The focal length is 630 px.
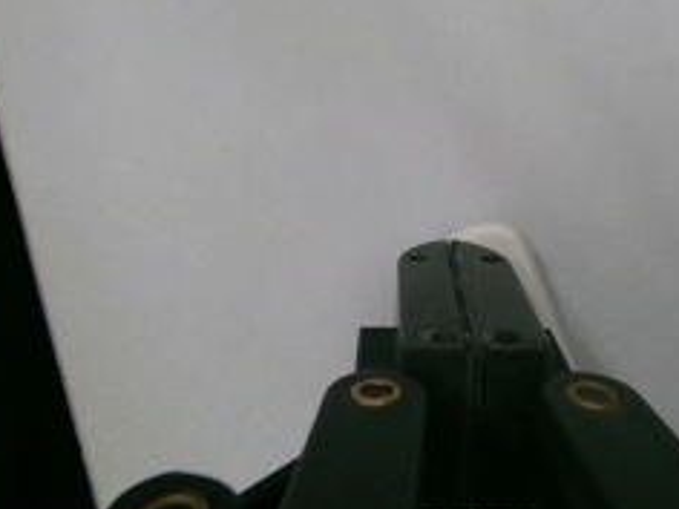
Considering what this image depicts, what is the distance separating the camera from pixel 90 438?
0.126 m

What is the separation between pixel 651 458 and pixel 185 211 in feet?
0.354

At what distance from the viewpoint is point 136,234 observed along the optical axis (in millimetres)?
141

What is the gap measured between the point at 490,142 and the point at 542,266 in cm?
2.9

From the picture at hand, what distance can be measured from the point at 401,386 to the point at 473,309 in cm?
1.7

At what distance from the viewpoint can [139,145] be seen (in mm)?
149

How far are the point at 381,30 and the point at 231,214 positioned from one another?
55mm

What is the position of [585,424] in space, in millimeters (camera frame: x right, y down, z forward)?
(25, 17, 61)

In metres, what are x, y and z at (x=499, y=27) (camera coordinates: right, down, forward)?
(0.036, -0.050, 0.135)

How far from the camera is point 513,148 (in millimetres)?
124

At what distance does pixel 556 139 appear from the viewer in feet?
0.402

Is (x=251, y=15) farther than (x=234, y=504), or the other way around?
(x=251, y=15)

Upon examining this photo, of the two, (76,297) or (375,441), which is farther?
(76,297)

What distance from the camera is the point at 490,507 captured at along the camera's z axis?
7.4 cm

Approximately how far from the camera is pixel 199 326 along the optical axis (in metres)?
0.129

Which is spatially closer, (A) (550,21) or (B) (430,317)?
(B) (430,317)

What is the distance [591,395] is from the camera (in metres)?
0.066

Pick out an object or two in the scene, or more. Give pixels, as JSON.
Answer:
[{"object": "thin white utensil", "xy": [519, 251]}]
